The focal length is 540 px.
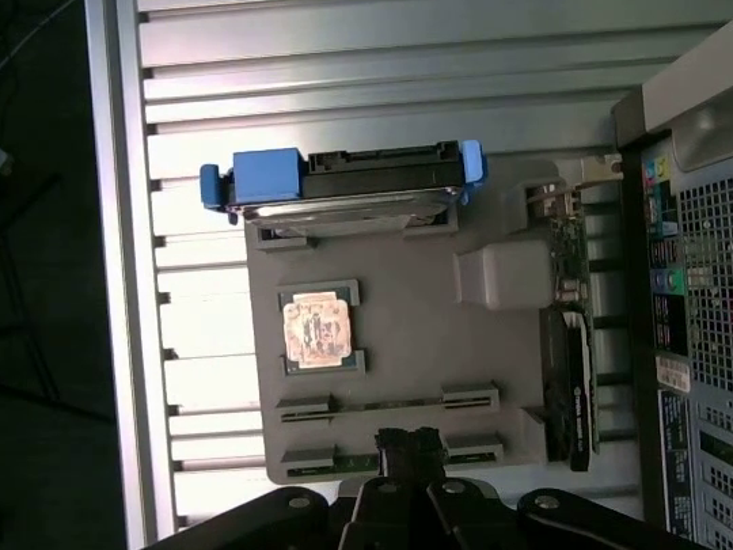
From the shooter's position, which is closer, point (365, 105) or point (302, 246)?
point (302, 246)

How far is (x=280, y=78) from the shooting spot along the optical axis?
376 millimetres

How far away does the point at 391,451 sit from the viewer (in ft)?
0.45

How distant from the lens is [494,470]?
1.209 ft

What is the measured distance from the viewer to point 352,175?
0.719ft

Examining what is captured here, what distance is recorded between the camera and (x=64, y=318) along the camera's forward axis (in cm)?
122.0

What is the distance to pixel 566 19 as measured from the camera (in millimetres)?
369

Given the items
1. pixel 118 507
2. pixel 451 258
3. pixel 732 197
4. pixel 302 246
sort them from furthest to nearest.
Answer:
pixel 118 507, pixel 451 258, pixel 302 246, pixel 732 197

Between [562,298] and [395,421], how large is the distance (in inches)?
5.50

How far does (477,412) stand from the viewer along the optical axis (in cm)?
34.5

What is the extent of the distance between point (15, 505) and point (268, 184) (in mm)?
1410

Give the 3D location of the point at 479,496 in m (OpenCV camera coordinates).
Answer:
(0.022, 0.043, 0.104)

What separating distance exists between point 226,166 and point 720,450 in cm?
35.8

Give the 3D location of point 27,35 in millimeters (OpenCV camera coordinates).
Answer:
(-791, -558, 1247)

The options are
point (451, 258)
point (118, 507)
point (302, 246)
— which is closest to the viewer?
point (302, 246)

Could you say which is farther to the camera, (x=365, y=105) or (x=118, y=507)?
(x=118, y=507)

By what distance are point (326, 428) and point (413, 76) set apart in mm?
251

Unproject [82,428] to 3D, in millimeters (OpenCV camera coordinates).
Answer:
(-652, 352, 1222)

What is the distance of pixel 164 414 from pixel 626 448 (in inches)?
12.79

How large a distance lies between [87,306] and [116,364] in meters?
0.95

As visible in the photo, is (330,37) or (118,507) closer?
(330,37)

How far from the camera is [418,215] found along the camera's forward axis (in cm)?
26.7

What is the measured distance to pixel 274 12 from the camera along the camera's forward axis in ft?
1.24
